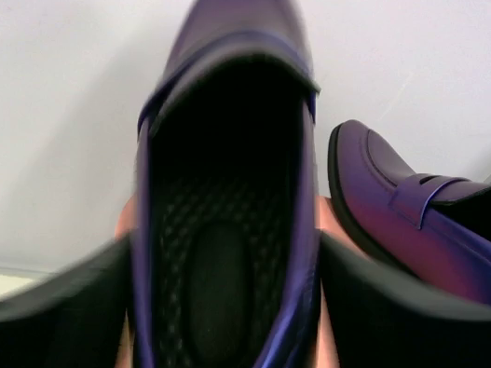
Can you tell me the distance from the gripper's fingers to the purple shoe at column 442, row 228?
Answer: Estimated at 163 millimeters.
